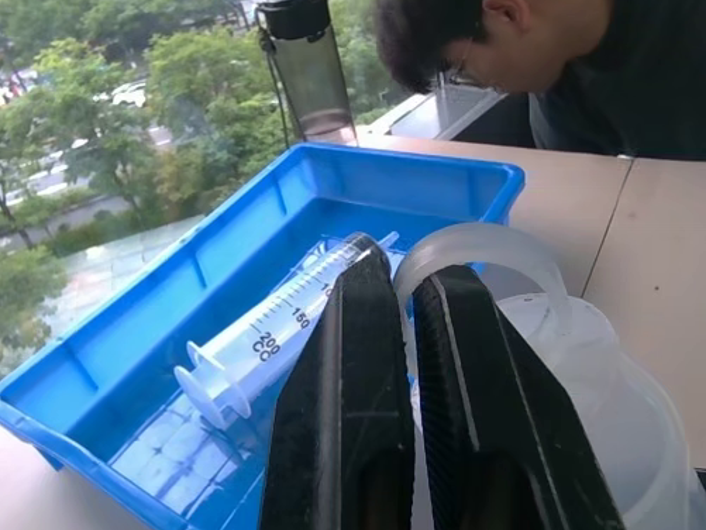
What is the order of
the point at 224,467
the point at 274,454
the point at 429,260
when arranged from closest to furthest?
1. the point at 274,454
2. the point at 429,260
3. the point at 224,467

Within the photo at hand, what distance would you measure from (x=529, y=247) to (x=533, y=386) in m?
0.036

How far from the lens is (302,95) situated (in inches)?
21.96

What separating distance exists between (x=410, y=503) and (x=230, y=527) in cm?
26.0

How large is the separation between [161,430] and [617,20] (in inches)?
22.07

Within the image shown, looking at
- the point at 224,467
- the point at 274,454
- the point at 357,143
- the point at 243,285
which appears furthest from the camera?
the point at 357,143

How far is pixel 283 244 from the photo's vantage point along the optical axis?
0.483m

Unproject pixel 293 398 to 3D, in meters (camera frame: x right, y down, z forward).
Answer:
(-0.007, 0.016, 0.066)

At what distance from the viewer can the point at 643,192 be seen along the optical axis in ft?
1.588

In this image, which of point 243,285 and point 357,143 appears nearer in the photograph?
point 243,285

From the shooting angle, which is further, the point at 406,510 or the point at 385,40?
the point at 385,40

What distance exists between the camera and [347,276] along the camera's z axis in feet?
0.267

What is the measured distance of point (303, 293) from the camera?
0.368m

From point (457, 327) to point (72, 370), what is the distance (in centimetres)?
36.6

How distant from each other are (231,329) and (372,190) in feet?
0.682

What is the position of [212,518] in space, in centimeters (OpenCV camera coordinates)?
(-7.4, 13.3, 29.5)

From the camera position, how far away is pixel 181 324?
16.65 inches

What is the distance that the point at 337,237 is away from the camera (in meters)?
0.473

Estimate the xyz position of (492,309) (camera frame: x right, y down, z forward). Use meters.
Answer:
(0.019, 0.006, 0.075)

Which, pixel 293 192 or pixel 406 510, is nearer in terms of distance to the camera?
pixel 406 510

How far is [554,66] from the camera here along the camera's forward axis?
22.08 inches

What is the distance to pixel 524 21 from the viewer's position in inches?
20.19

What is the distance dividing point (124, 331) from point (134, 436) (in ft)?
0.255
